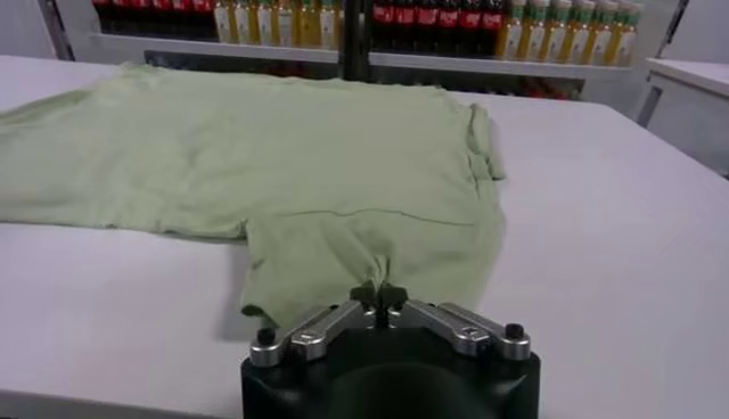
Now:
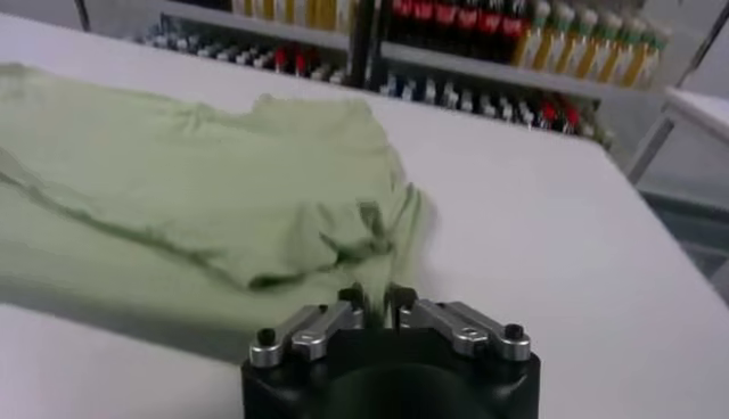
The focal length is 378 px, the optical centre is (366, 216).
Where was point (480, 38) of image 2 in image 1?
[462, 35]
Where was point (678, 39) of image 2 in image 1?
[650, 12]
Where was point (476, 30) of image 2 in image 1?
[458, 28]
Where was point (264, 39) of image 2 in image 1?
[251, 62]
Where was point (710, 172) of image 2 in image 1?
[696, 142]
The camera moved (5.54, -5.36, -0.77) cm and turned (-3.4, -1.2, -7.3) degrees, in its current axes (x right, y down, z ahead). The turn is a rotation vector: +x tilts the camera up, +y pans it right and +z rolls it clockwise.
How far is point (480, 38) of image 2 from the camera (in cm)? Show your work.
Same point in image 1: (462, 35)
Lens distortion: small
With the camera's turn undone = (462, 35) rotated by (3.4, 1.2, 7.3) degrees = (498, 20)
Disparity in x = 498 - 480 = 18 px
Pixels from centre = 498 - 366 = 132 px
Depth = (focal length · move right - pixels from centre · move ahead) / disparity = (378 · 5.54 - 132 · (-0.77)) / 18 = (2094.12 - (-101.64)) / 18 = 2195.76 / 18 = 122.0 cm
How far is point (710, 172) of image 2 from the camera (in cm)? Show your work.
Same point in image 1: (696, 142)
Lens distortion: small
With the camera's turn undone = (696, 142) rotated by (3.4, 1.2, 7.3) degrees = (722, 161)
Disparity in x = 722 - 710 = 12 px
Pixels from centre = 722 - 366 = 356 px
Depth = (focal length · move right - pixels from centre · move ahead) / disparity = (378 · 5.54 - 356 · (-0.77)) / 12 = (2094.12 - (-274.12)) / 12 = 2368.24 / 12 = 197.4 cm
